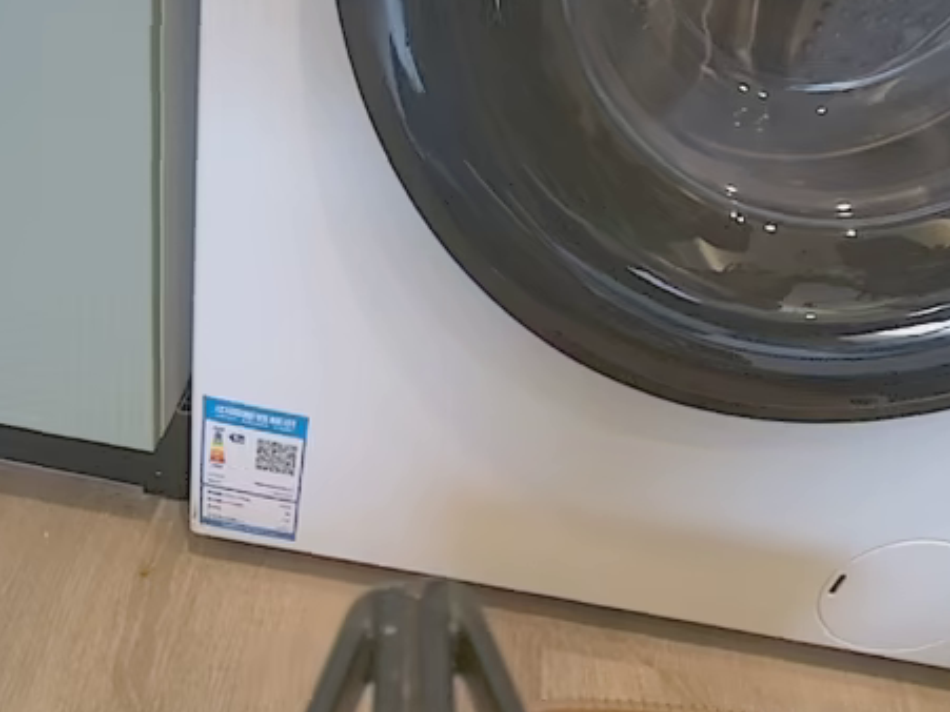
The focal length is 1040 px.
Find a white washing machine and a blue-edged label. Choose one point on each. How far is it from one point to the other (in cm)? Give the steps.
White washing machine: pixel (826, 110), depth ≈ 51.6 cm
Blue-edged label: pixel (253, 437), depth ≈ 66.3 cm
Offset in the image plane ≈ 35.0 cm
Depth offset = 66.3 - 51.6 = 14.7 cm
Straight-line distance = √(offset in the image plane² + depth offset²) = √(35.0² + 14.7²) = 38.0 cm
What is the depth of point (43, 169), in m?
0.56
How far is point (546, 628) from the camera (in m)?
0.75
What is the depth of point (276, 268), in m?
0.58
